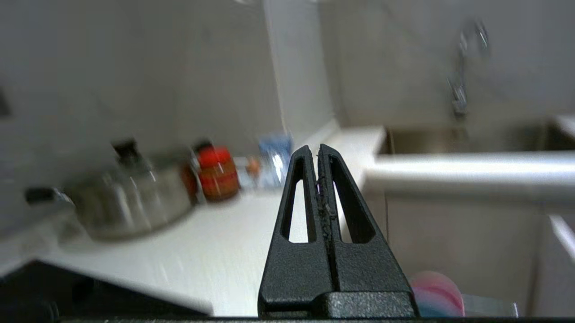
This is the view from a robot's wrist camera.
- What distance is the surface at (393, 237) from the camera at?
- Roughly 30 inches.
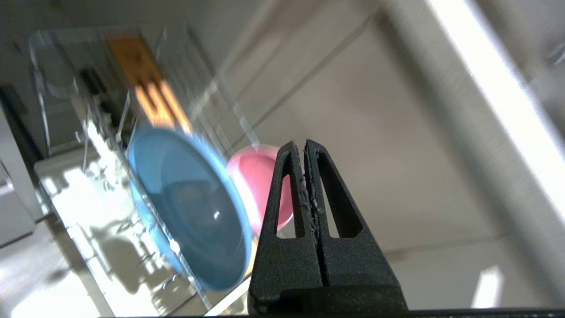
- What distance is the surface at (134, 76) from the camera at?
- Roughly 17 inches.
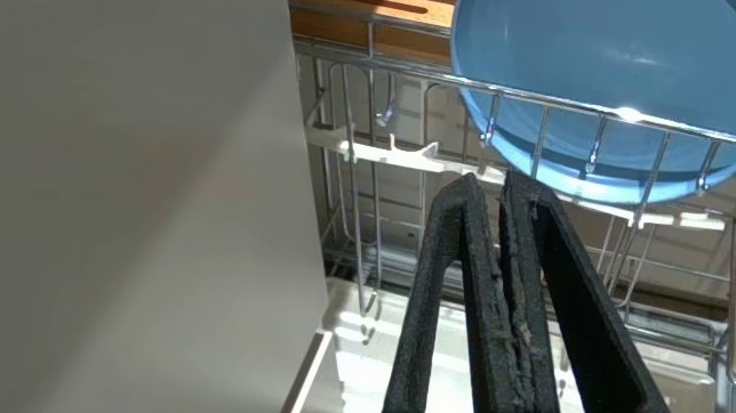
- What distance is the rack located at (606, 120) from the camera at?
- Roughly 18 inches.
